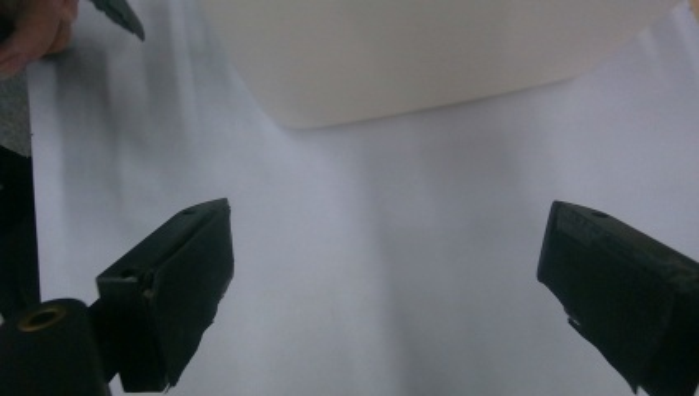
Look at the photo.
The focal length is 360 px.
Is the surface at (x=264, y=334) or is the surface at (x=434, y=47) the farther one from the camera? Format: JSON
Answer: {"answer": "surface at (x=264, y=334)"}
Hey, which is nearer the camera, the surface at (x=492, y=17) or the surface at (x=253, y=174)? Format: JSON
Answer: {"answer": "surface at (x=492, y=17)"}
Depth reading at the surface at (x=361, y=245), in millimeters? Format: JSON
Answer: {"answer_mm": 241}
